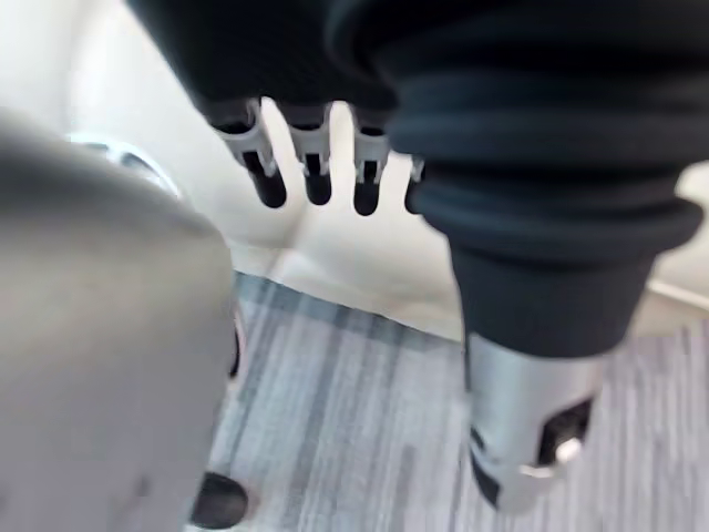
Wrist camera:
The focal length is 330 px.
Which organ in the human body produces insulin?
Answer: The pancreas
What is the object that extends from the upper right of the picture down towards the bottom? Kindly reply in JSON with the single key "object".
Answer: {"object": "black ribbed sleeve with a silver tip"}
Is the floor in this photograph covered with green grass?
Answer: No, it is not.
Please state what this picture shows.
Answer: The picture shows a close view of black and silver mechanical parts in front of a cream-coloured surface, above a grey streaked floor.
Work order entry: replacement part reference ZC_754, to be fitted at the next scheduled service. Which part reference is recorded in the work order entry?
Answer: ZC_754
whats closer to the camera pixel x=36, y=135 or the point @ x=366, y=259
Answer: Pixel x=36, y=135
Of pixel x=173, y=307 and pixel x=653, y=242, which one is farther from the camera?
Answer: Pixel x=173, y=307
